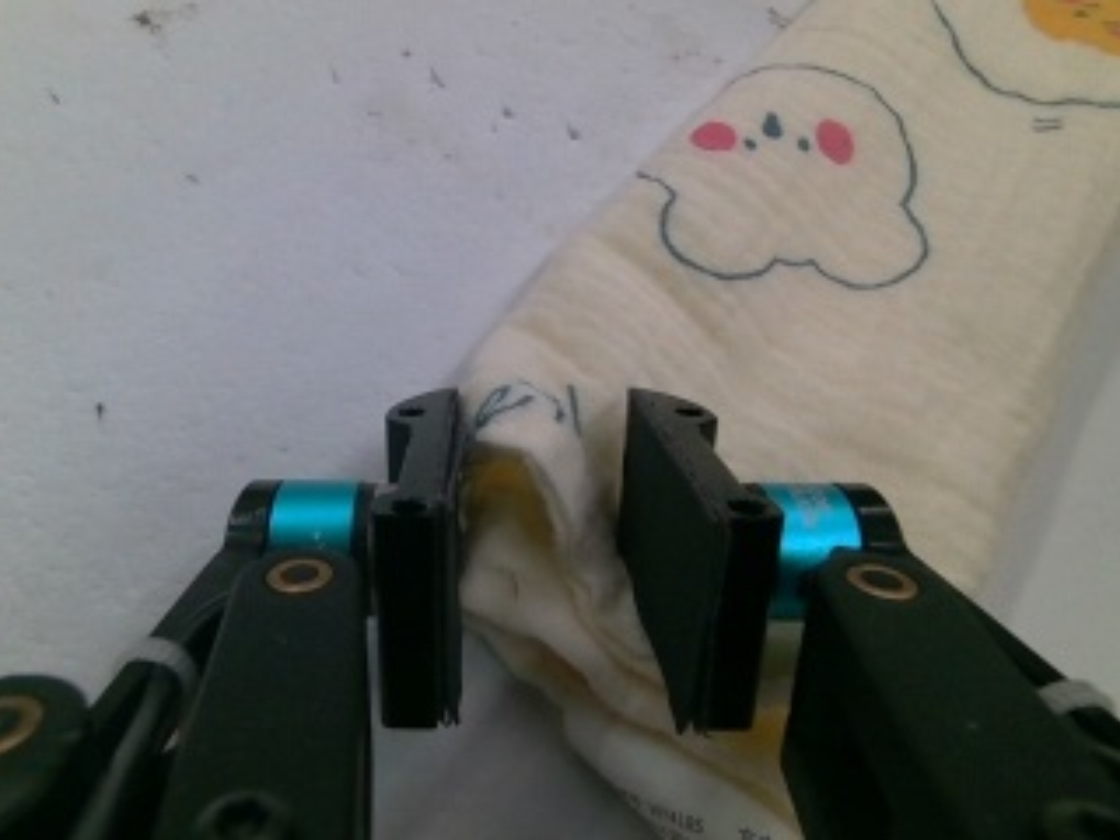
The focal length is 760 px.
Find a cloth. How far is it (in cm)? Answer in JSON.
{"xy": [827, 271], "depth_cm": 13.2}
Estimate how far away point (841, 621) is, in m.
0.064
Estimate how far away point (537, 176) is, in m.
0.148
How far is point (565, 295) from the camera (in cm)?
11.6
